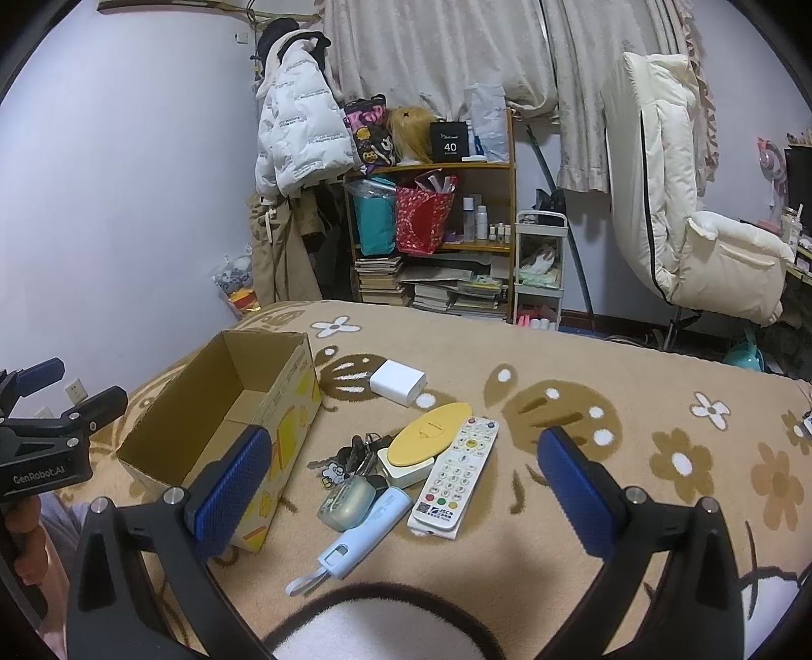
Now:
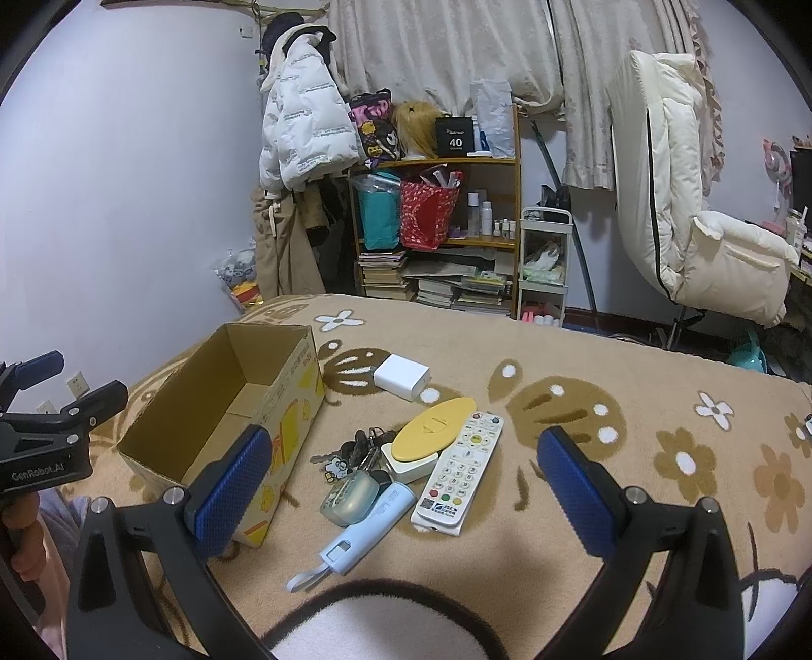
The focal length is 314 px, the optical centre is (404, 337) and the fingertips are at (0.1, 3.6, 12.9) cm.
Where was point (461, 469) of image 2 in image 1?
[457, 473]
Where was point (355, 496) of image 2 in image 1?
[352, 501]
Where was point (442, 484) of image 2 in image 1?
[438, 488]
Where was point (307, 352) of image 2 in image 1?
[304, 359]
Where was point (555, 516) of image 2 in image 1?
[554, 518]
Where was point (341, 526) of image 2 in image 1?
[339, 531]
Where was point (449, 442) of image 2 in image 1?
[445, 447]
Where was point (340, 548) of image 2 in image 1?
[338, 552]
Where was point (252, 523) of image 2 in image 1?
[251, 528]
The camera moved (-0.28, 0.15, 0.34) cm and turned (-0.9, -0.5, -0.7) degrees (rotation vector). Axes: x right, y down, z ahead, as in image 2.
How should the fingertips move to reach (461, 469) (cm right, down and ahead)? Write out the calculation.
In image 1: (457, 473)
Lens distortion: small
With the camera's turn undone = (457, 473) rotated by (0.9, 0.5, 0.7) degrees = (458, 468)
Shift in x = 458 − 461 = -3 px, too small to triangulate
Depth ≈ 27.8 cm
Right of the camera ≈ 5.5 cm
Down from the camera ≈ 12.6 cm
Offset = (right, down, depth) − fingertips = (5.5, 12.6, 27.8) − (0.1, 3.6, 12.9) = (5.4, 9.0, 14.9) cm
Between the fingers? no
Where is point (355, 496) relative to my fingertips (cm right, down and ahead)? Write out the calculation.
In image 1: (352, 501)
Lens distortion: too large to triangulate
Depth ≈ 25.1 cm
Right of the camera ≈ -4.3 cm
Down from the camera ≈ 14.1 cm
Offset = (right, down, depth) − fingertips = (-4.3, 14.1, 25.1) − (0.1, 3.6, 12.9) = (-4.4, 10.5, 12.2) cm
Between the fingers? no
